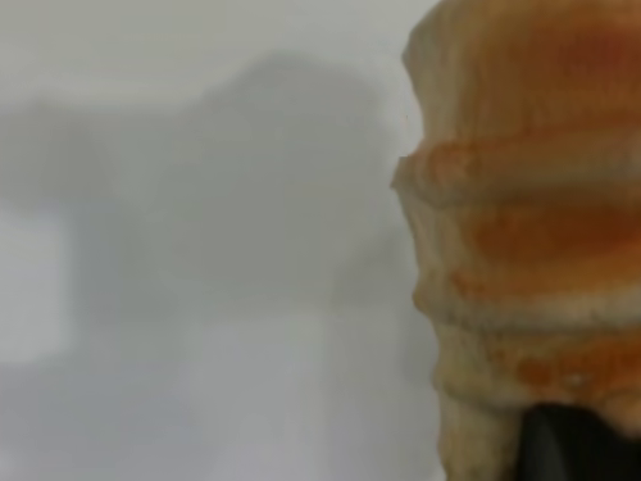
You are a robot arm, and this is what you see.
distance the surface at <136, 277> to the surface at <186, 305> = 0.6 in
viewer distance to the surface at <124, 330> = 7.7 in
the surface at <246, 413> / the surface at <221, 26> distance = 3.9 in
